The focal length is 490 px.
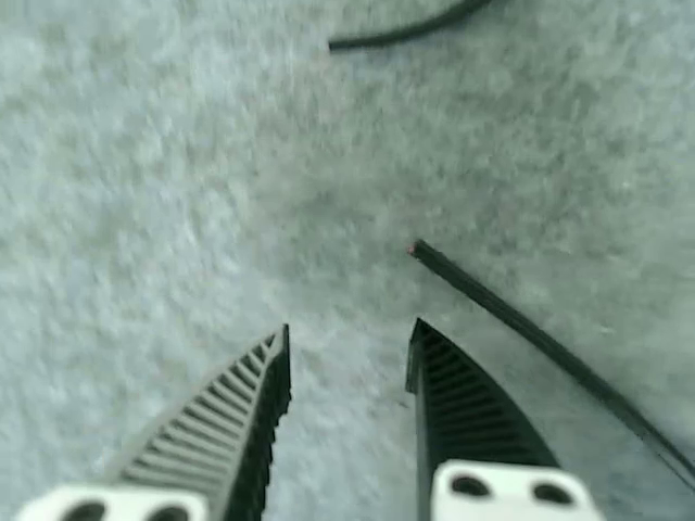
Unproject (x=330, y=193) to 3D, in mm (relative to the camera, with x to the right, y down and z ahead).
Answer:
(-2, -15, 118)

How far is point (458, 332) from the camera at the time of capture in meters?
0.12

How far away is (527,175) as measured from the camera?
11.7cm

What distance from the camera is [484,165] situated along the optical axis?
0.382 feet

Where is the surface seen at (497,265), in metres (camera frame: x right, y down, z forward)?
(0.040, 0.002, 0.122)

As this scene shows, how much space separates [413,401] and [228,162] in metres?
0.08

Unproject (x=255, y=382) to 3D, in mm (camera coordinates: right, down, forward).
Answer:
(-16, 25, 98)

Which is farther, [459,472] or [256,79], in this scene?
[256,79]

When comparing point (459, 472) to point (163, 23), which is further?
point (163, 23)

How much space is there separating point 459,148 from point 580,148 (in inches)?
1.10

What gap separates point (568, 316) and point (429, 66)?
7.0 centimetres

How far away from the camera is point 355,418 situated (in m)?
0.13

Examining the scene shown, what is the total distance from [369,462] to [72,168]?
10.6 cm

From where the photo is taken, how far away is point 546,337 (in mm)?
125

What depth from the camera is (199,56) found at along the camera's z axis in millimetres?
113

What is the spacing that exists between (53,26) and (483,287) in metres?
0.12

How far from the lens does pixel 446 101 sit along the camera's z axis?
113 mm

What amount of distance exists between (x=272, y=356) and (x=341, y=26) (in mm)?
74

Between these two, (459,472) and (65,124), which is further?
(65,124)

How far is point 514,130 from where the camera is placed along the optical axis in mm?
115

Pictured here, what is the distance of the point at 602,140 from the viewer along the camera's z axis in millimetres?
115
